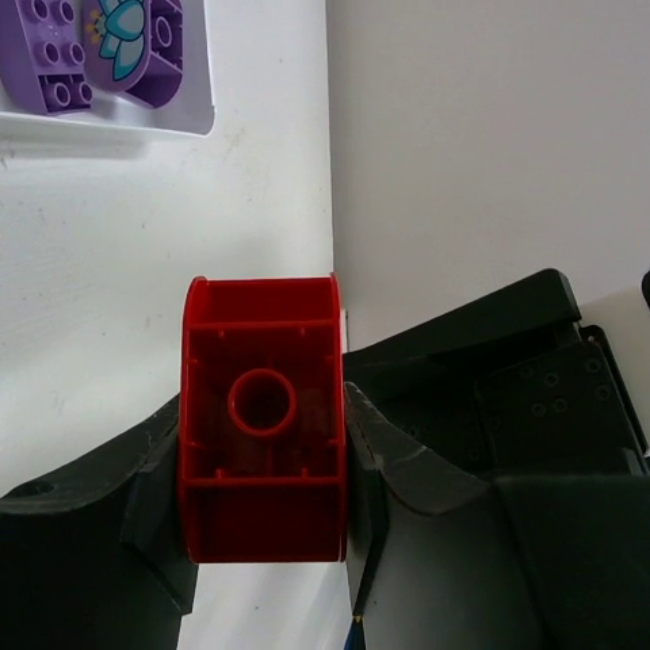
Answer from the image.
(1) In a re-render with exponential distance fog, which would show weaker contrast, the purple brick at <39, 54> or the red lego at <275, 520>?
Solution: the purple brick
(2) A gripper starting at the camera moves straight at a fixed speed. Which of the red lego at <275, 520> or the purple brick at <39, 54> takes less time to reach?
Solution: the red lego
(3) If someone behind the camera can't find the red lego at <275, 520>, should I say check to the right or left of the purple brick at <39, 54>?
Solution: right
